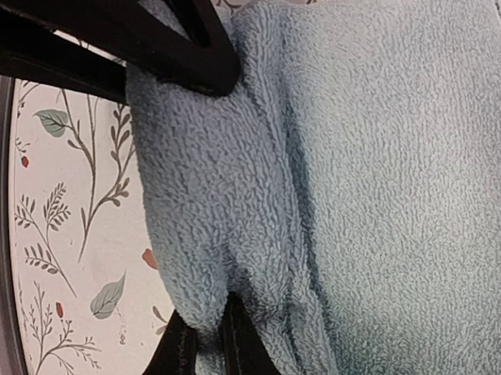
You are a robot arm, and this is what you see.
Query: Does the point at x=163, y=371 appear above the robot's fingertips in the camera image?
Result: No.
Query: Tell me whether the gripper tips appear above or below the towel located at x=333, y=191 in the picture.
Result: Below.
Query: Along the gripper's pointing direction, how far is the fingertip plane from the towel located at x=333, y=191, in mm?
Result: 14 millimeters.
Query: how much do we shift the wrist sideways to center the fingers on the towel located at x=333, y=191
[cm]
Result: Right 3.7 centimeters.
